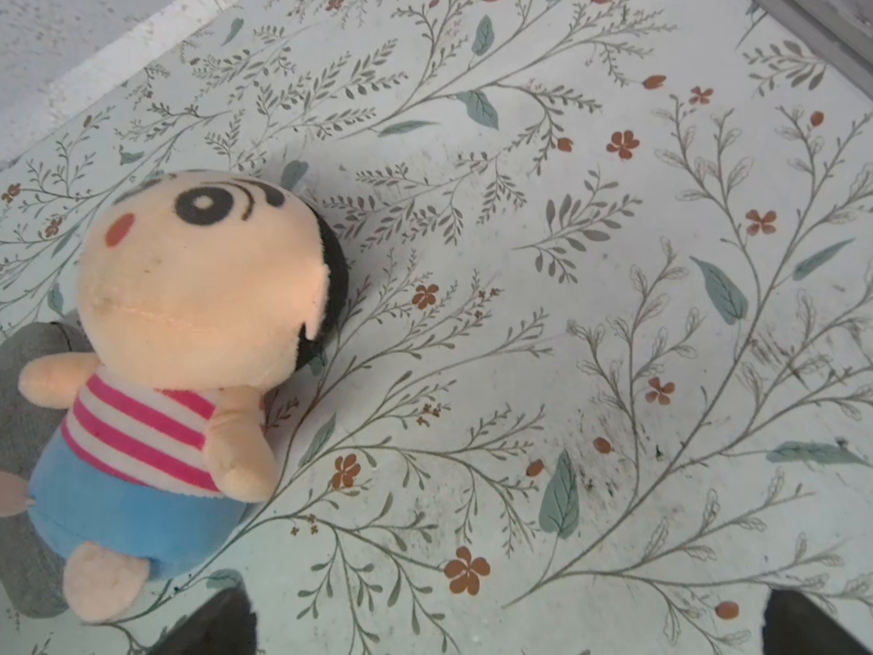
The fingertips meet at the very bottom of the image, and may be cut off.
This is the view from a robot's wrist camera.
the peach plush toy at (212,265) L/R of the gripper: Left
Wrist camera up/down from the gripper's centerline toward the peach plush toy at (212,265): Up
